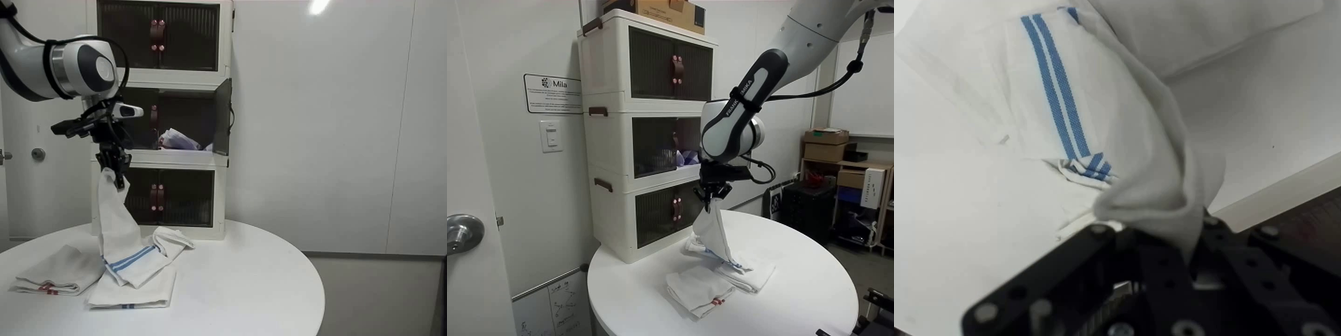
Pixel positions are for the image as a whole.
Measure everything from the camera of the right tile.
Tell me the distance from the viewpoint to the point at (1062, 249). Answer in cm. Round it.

11 centimeters

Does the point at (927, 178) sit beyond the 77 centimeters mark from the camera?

No

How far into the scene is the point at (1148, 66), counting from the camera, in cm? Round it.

34 centimeters

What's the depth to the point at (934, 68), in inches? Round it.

14 inches

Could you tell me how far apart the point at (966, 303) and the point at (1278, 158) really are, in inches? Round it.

20 inches

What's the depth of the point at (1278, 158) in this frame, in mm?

416 millimeters

